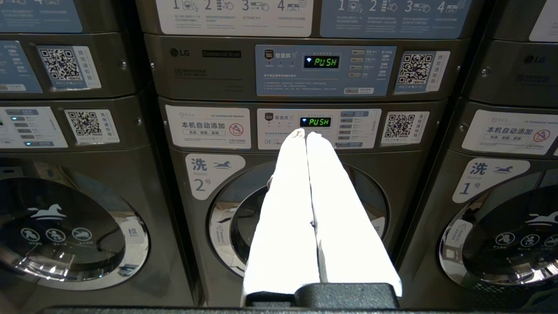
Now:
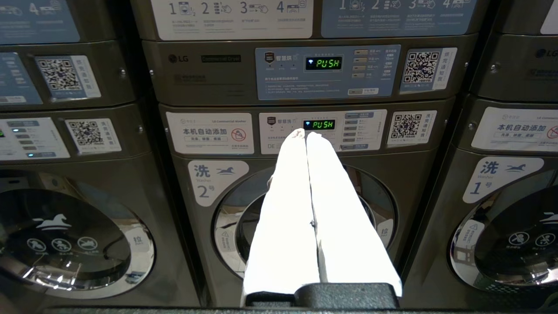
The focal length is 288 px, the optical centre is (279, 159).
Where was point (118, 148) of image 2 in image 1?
[117, 139]
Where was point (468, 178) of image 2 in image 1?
[458, 178]
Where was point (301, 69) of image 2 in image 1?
[300, 67]
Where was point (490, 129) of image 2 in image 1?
[480, 131]
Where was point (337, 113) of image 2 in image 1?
[333, 111]
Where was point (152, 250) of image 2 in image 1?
[147, 243]
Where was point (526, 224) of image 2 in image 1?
[512, 225]
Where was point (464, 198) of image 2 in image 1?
[454, 197]
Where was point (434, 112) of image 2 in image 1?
[427, 113]
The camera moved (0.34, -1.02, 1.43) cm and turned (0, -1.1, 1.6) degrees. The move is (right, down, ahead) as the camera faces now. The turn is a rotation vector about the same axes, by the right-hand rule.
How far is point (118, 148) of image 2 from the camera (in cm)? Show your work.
Match in image 1: (117, 139)
Lens distortion: small
Without the rotation = (117, 139) rotated by (0, 1.1, -1.6) degrees = (124, 144)
Disparity in x = 124 − 118 = 6 px, too small to triangulate
Estimated depth ≈ 67.0 cm
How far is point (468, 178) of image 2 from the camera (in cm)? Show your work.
Match in image 1: (458, 178)
Lens distortion: small
Without the rotation = (458, 178) rotated by (0, 1.1, -1.6) degrees = (466, 173)
Disparity in y = 173 − 178 = -5 px, too small to triangulate
Estimated depth ≈ 72.2 cm
